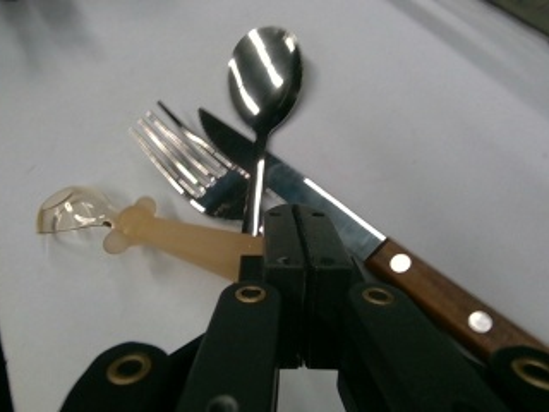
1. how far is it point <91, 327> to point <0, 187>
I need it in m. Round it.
0.10
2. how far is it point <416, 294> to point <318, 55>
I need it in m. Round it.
0.12
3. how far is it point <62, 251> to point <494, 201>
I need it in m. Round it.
0.17
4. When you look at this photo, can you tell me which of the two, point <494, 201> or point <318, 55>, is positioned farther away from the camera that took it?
point <318, 55>
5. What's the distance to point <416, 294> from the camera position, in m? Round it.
0.12
